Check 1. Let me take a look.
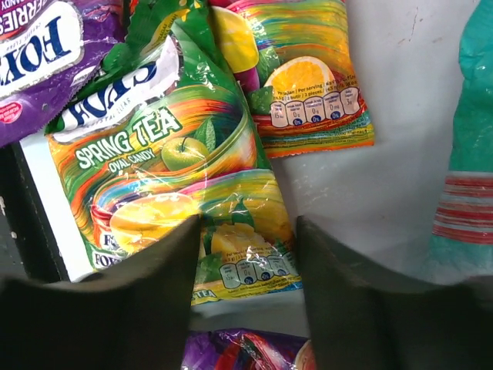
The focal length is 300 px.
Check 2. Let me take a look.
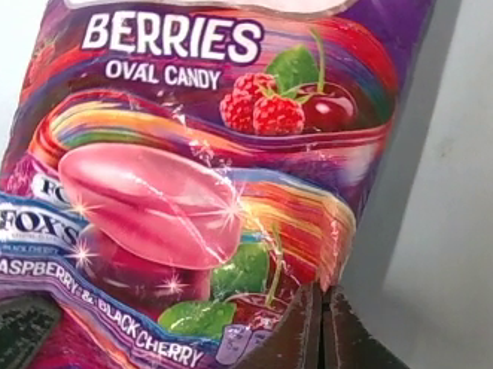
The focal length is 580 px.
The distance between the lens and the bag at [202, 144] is 156 mm.
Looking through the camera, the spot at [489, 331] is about 138 mm away.
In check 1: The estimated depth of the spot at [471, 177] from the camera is 101 mm.
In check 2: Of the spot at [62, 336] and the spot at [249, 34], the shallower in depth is the spot at [249, 34].
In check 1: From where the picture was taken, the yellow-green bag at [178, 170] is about 135 mm away.
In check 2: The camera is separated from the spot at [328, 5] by 151 mm.
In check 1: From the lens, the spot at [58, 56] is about 158 mm away.
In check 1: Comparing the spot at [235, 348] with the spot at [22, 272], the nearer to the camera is the spot at [235, 348].
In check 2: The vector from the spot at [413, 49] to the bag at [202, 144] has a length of 60 mm.
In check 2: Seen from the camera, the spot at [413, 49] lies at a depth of 149 mm.
